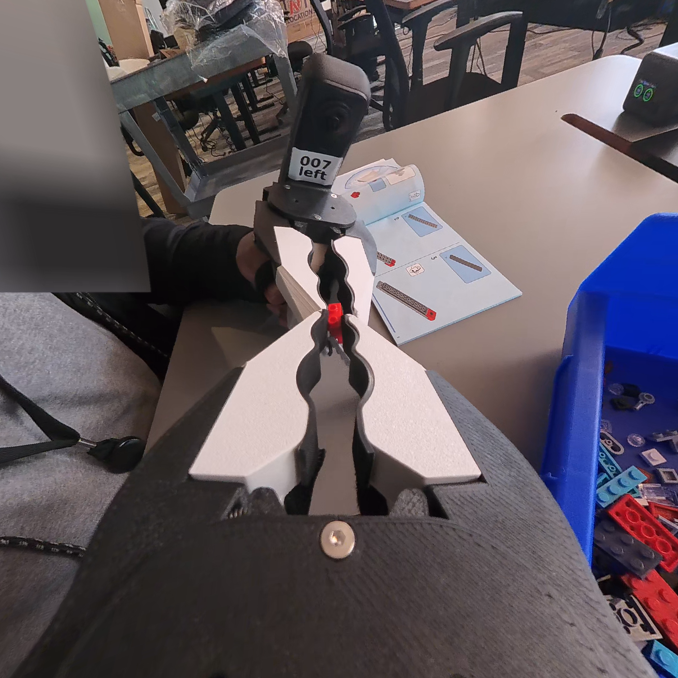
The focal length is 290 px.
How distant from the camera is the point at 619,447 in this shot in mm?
181

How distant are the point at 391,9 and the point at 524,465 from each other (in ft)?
10.20

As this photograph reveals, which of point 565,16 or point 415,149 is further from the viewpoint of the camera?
point 565,16

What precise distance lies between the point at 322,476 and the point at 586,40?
14.003 ft

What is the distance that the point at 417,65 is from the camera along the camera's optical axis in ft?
4.56

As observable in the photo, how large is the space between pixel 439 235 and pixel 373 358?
0.980 ft

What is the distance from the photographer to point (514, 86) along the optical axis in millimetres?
1660

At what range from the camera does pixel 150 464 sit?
0.214ft

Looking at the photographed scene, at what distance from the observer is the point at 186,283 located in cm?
34.9

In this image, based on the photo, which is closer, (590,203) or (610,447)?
(610,447)

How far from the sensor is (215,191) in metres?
2.03

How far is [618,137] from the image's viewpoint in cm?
37.0

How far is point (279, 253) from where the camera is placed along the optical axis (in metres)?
0.19

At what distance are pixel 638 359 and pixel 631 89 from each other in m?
0.41

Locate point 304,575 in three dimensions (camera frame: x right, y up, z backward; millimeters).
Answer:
(-6, -38, -46)

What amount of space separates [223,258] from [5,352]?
0.615 ft

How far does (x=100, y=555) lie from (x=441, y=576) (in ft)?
0.19

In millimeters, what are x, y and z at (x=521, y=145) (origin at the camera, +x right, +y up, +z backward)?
(260, 276, -415)

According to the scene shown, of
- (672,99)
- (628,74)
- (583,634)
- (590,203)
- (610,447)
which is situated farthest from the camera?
(628,74)

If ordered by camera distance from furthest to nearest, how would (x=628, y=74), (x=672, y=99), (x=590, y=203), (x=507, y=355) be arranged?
(x=628, y=74) → (x=672, y=99) → (x=590, y=203) → (x=507, y=355)

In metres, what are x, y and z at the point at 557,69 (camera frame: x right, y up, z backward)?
(1.791, 2.204, -2.398)

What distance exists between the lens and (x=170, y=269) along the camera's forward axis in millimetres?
344

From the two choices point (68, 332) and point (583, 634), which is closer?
point (583, 634)
